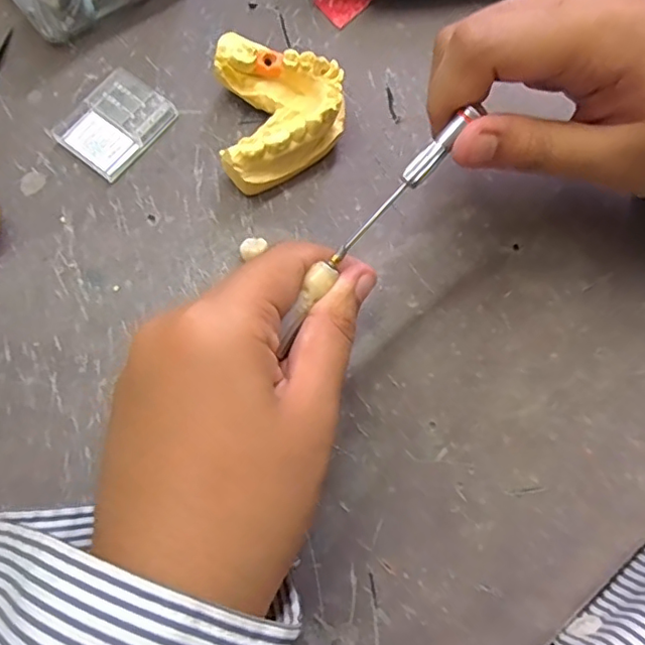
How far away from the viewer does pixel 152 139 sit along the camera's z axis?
259mm

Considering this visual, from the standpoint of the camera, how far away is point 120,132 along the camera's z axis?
9.99 inches

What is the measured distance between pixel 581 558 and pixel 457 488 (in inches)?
2.03

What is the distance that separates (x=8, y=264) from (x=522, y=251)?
21.6 centimetres

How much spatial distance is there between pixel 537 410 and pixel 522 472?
0.03 m

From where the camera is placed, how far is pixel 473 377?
233 millimetres

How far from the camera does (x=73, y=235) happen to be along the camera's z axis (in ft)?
0.81

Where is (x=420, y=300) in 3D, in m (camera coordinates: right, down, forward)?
(0.041, -0.009, 0.241)

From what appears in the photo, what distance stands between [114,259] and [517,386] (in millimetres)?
174

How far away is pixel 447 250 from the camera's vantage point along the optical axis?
248 millimetres

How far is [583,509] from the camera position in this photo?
8.67 inches

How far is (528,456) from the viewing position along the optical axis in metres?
0.23

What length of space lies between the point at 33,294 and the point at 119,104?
91mm

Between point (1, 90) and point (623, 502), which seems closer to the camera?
point (623, 502)

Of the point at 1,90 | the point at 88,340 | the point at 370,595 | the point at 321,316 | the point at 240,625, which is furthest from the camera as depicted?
the point at 1,90

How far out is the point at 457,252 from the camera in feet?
0.81

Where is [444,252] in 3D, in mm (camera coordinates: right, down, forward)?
(52, -30, 247)

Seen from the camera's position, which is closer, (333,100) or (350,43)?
(333,100)

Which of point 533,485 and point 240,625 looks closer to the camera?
point 240,625

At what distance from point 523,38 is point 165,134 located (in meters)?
0.16

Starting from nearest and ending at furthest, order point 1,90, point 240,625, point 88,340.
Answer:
point 240,625, point 88,340, point 1,90

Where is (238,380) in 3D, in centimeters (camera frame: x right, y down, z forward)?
(-2.2, 1.5, 14.9)

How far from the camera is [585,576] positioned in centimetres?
21.4
